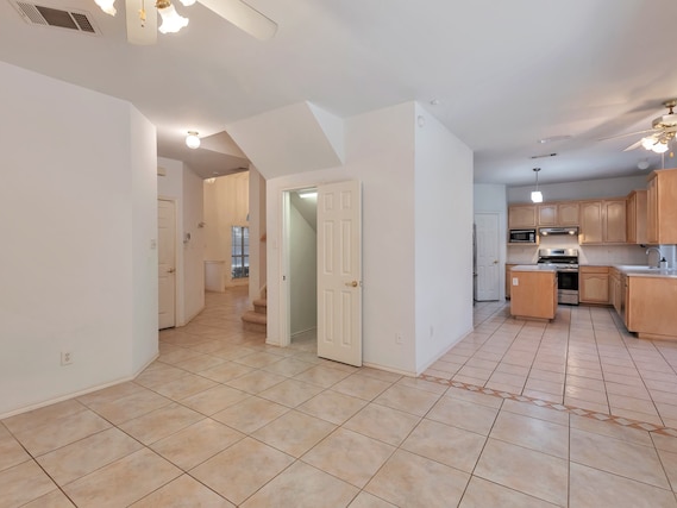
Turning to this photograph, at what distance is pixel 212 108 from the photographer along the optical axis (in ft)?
12.0

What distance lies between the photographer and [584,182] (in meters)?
7.75

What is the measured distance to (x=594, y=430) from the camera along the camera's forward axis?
2464 mm

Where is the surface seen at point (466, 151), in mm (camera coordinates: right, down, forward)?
(1942, -1547, 5038)

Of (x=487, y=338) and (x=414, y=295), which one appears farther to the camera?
(x=487, y=338)

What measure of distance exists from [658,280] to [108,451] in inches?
263

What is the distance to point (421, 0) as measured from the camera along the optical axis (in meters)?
2.03

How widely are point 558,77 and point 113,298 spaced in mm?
4727

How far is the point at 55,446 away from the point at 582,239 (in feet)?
30.3

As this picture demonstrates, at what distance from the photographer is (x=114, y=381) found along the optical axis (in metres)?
3.39

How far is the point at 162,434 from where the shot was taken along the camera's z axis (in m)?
2.47

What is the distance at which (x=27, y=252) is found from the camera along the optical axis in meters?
2.90

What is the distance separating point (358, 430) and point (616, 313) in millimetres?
6540

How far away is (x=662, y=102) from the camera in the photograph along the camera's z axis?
3449 millimetres

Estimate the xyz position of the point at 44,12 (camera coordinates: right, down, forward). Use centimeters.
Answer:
(-187, -154, 214)

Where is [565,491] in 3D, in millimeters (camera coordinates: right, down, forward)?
(1266, 1326, 1852)

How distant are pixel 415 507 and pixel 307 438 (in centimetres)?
90

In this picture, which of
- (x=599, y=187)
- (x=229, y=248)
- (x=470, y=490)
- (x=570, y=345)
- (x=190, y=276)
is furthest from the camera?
(x=229, y=248)

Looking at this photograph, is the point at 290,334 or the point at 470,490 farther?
the point at 290,334

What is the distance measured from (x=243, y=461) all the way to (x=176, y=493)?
404 mm

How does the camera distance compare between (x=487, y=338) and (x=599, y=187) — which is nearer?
(x=487, y=338)

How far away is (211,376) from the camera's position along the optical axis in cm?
357

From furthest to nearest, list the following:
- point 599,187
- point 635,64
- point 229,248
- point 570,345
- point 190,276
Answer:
point 229,248 → point 599,187 → point 190,276 → point 570,345 → point 635,64
